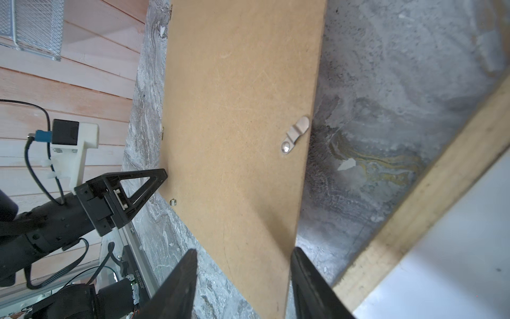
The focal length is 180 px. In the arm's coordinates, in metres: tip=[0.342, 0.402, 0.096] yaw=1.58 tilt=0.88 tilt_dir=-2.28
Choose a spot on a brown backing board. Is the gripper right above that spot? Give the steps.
Brown backing board: at (243, 51)
Going straight down, the gripper lands at: (272, 241)
Gap right in the image ~ -0.022 m
Gap up in the image ~ 0.129 m
Image right, in the arm's axes = (cos(yaw), sin(yaw)) = (cos(1.58), sin(1.58)) = (-0.009, 1.000)
Image up, in the arm's axes = (-sin(yaw), cos(yaw)) = (-1.000, -0.009)
Move = gap right * image right + gap up * image up = -0.022 * (-0.009, 1.000) + 0.129 * (-1.000, -0.009) = (-0.129, -0.023) m
New position = tip + move = (0.342, 0.402) + (-0.129, -0.023) = (0.213, 0.379) m
Distance to move = sqrt((-0.129)**2 + (-0.023)**2) = 0.131 m
Lined up (within 0.02 m)? 0.131 >= 0.02, so no
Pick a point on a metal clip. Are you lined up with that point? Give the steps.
Metal clip: at (300, 127)
Going straight down, the gripper lands at: (272, 241)
Gap right in the image ~ 0.024 m
Gap up in the image ~ 0.066 m
Image right, in the arm's axes = (cos(yaw), sin(yaw)) = (cos(1.58), sin(1.58)) = (-0.009, 1.000)
Image up, in the arm's axes = (-sin(yaw), cos(yaw)) = (-1.000, -0.009)
Move = gap right * image right + gap up * image up = 0.024 * (-0.009, 1.000) + 0.066 * (-1.000, -0.009) = (-0.066, 0.023) m
New position = tip + move = (0.342, 0.402) + (-0.066, 0.023) = (0.276, 0.425) m
Distance to move = sqrt((-0.066)**2 + 0.023**2) = 0.070 m
Lined up (within 0.02 m)? 0.070 >= 0.02, so no
